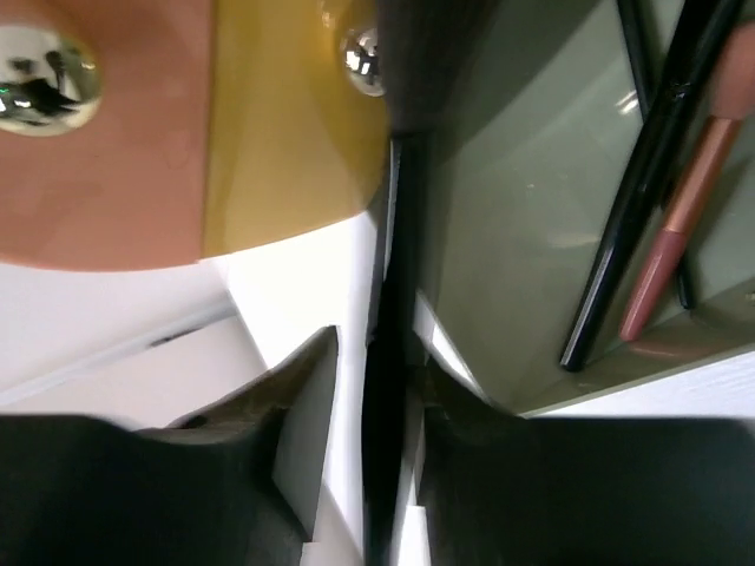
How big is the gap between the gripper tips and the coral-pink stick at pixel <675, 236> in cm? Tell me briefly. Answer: Approximately 11.8 centimetres.
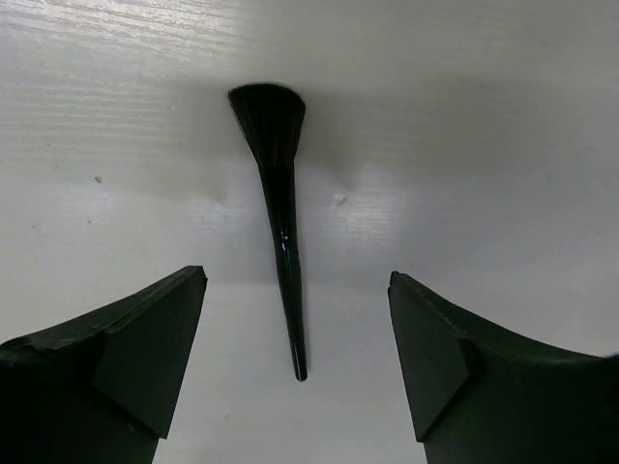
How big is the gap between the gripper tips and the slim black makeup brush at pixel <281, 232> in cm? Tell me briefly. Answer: Approximately 3.7 centimetres.
